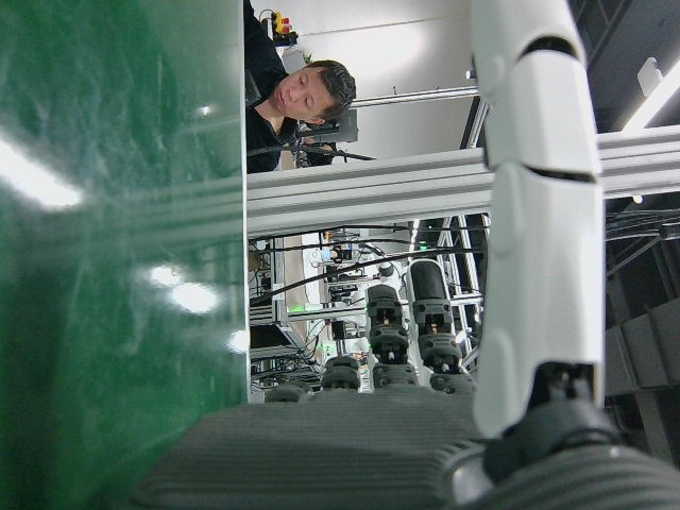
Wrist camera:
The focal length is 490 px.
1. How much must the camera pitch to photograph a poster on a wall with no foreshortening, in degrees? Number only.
1
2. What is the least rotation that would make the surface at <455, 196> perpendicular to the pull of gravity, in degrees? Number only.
87
